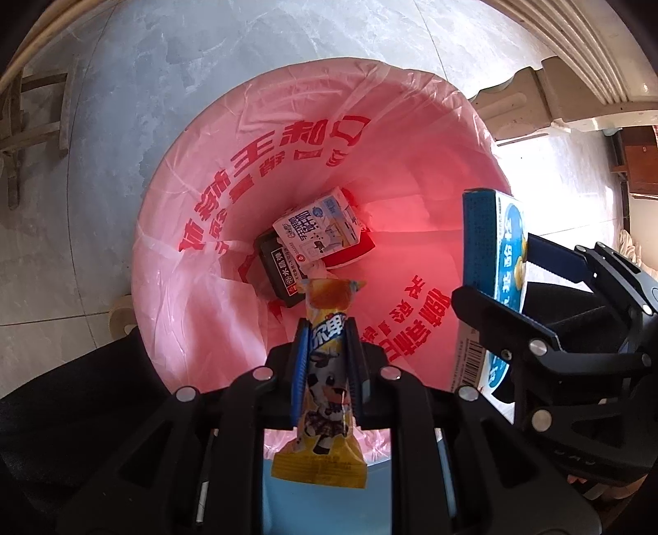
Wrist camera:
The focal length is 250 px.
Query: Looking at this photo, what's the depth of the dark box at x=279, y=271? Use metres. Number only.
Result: 0.344
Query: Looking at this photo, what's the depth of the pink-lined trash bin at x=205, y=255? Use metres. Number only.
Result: 0.160
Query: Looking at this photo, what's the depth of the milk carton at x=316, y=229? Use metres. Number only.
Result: 0.290
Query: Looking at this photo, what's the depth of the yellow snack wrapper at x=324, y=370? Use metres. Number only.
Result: 0.101
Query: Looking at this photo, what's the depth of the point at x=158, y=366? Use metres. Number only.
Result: 0.102
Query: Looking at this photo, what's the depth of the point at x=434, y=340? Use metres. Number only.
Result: 0.220
